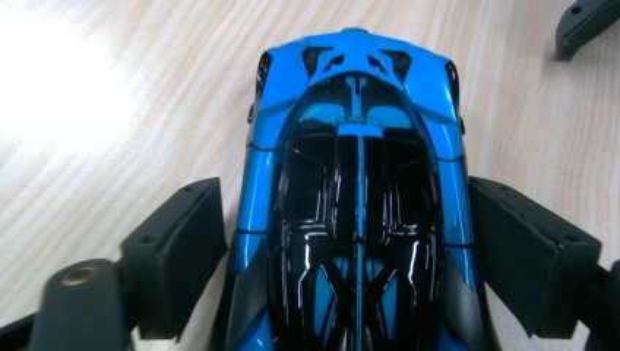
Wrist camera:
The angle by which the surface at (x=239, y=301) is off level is 11°.
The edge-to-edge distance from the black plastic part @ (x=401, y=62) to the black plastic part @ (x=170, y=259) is 6.5 cm.
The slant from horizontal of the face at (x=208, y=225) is 86°.
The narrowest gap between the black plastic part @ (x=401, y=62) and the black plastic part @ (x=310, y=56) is 1.8 cm.
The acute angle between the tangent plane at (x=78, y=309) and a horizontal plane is 41°.
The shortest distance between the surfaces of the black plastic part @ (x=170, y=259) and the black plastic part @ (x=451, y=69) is 7.7 cm.
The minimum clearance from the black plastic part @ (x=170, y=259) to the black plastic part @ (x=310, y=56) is 4.3 cm.
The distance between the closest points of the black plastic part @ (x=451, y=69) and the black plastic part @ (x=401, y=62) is 1.1 cm.
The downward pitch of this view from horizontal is 64°.
